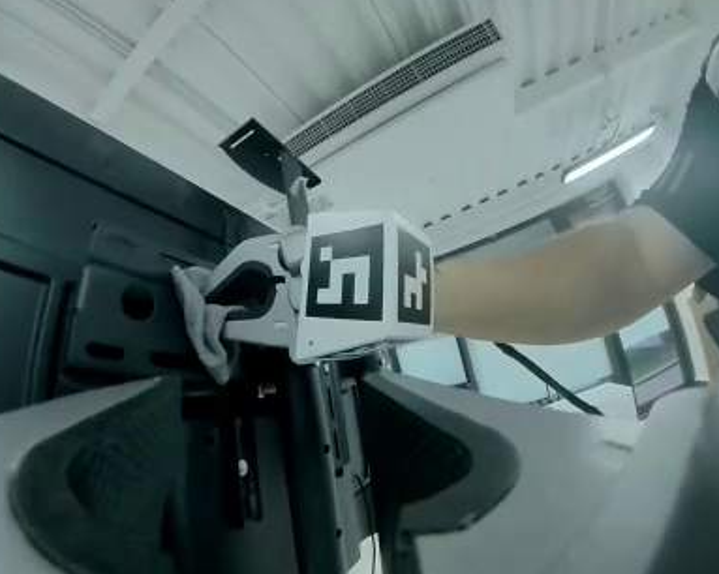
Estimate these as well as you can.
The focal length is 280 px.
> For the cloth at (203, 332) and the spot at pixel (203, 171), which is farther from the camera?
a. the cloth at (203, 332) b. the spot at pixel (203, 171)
b
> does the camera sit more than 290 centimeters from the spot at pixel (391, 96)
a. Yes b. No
b
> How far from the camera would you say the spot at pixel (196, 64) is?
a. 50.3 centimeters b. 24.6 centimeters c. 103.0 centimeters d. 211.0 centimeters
c
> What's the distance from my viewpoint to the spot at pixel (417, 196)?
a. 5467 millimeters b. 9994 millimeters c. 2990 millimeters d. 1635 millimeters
c
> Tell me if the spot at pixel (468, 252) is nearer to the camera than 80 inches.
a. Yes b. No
b
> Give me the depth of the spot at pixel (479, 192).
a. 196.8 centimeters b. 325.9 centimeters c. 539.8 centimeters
b
